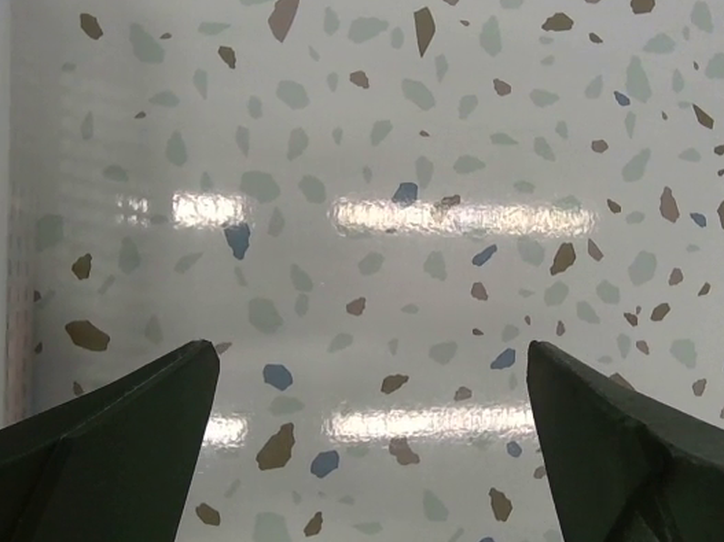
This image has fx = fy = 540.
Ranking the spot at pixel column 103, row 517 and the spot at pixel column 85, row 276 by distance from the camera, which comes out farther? The spot at pixel column 85, row 276.
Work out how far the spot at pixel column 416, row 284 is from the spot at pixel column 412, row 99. 9.9 cm.
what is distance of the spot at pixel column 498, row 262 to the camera 28.7 cm.
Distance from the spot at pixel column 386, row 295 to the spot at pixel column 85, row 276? 14.7 cm.
